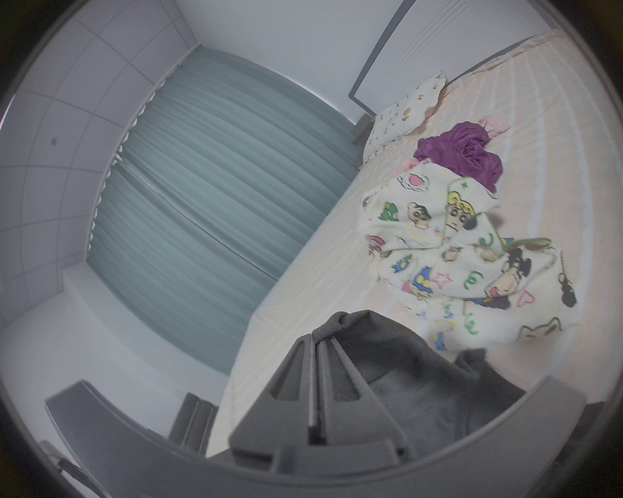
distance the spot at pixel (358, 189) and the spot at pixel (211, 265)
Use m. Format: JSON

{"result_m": 1.47}

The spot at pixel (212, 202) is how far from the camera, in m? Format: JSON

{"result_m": 1.38}

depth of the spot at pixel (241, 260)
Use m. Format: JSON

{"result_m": 1.52}

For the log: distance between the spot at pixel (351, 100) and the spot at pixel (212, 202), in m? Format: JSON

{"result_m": 1.54}

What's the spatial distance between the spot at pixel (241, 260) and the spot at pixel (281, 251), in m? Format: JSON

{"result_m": 0.40}

